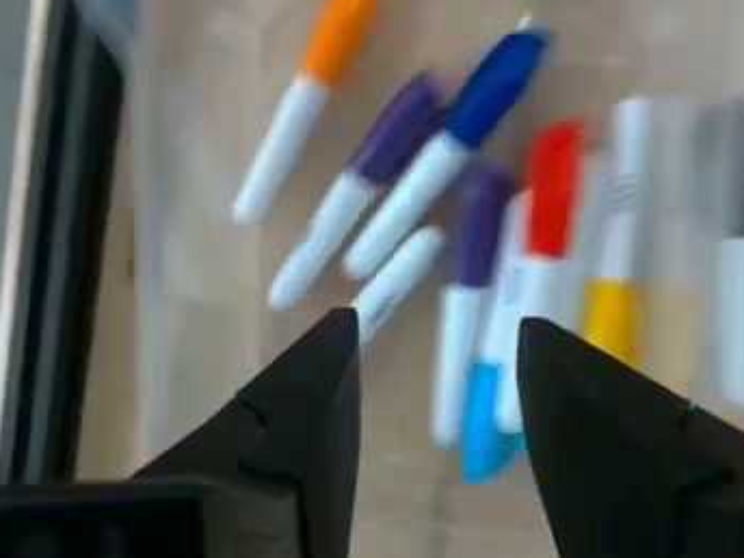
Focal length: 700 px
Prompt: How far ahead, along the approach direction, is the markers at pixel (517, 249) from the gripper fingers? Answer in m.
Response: 0.087m

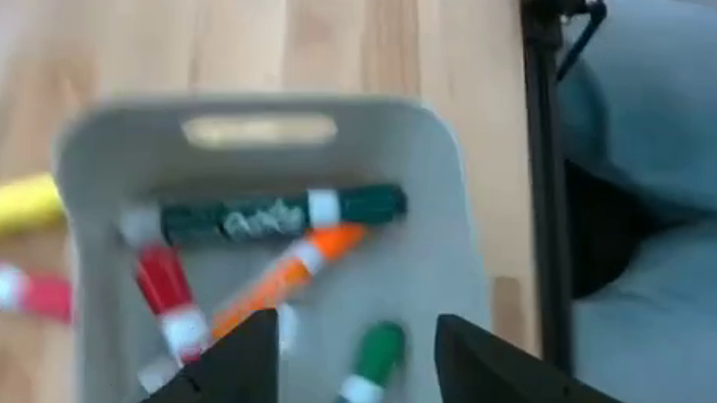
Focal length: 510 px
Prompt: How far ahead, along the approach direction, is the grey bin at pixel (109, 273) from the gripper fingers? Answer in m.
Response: 0.098m

